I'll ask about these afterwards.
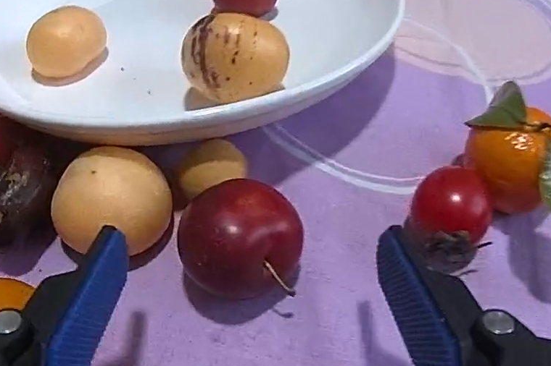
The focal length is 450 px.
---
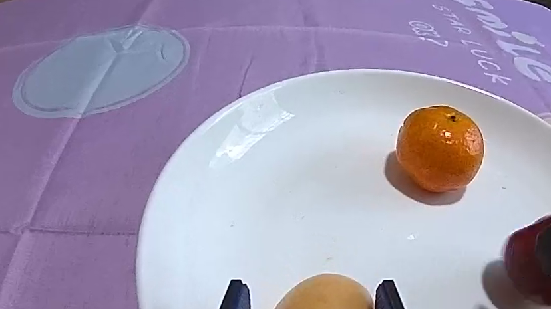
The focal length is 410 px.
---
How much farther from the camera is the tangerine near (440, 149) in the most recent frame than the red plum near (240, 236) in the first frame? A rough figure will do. 68 millimetres
